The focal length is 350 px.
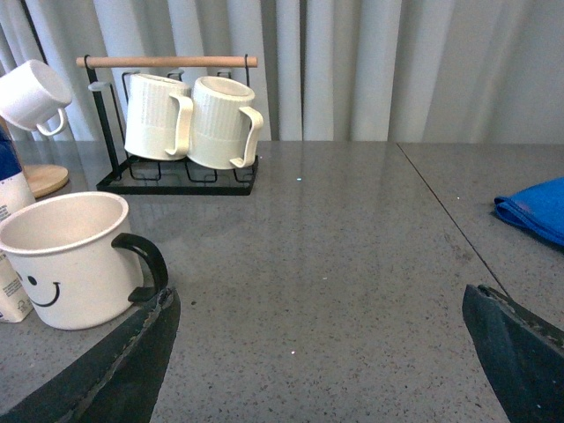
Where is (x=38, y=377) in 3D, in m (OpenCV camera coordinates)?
(-0.179, 0.119, 0.255)

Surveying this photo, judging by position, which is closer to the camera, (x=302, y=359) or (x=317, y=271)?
(x=302, y=359)

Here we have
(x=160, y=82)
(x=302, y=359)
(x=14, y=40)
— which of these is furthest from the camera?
(x=14, y=40)

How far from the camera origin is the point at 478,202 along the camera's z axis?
1.598 ft

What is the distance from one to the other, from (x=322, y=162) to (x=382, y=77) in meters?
0.21

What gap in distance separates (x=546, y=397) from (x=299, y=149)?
0.64 meters

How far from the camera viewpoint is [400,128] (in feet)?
2.41

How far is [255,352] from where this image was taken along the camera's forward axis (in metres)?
0.27

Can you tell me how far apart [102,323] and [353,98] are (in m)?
0.61

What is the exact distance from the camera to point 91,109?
28.86 inches

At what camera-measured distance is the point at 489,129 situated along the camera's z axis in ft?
2.44

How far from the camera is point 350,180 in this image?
0.56 metres

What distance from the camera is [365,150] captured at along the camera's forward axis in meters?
0.68

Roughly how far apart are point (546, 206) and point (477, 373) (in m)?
0.27

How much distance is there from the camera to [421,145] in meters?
0.69

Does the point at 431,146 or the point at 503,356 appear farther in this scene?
the point at 431,146

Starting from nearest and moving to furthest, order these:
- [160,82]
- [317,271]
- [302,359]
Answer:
[302,359] → [317,271] → [160,82]

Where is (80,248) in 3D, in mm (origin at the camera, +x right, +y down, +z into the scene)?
(-148, 24, 256)

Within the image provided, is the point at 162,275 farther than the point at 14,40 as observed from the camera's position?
No

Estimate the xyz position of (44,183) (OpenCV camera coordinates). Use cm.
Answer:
(-36.7, -4.9, 53.6)

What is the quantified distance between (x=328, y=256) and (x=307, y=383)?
156mm

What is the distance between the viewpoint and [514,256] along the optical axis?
1.236 feet

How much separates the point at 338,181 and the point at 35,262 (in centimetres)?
41.9
